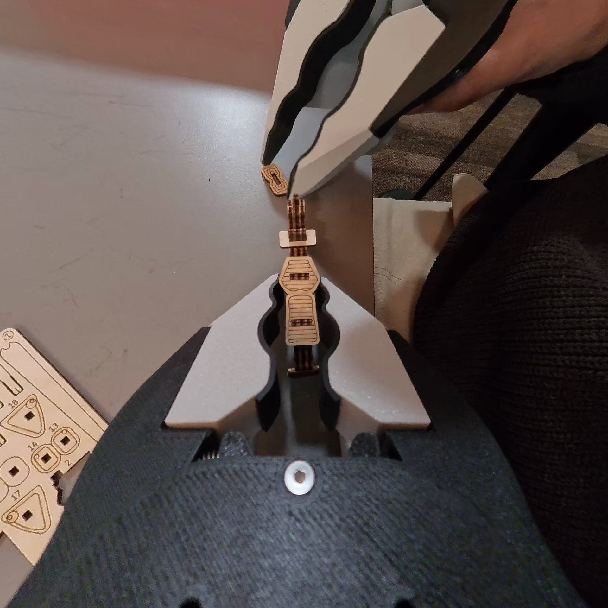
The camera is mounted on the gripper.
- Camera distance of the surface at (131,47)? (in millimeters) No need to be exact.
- It's roughly 184 mm from the lens.
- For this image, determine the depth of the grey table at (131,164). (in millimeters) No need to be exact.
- It's 163 mm away.
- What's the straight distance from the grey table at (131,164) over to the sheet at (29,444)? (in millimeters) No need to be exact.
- About 161 mm, straight-line.
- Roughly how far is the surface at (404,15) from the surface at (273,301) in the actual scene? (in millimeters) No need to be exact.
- About 127 mm.
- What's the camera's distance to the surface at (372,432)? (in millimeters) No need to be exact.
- About 65 mm.
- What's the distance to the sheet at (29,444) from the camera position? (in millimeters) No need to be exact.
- The depth is 119 mm.
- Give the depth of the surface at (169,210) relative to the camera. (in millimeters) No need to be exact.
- Estimated at 159 mm.
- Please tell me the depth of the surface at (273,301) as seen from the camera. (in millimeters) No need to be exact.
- Roughly 110 mm.
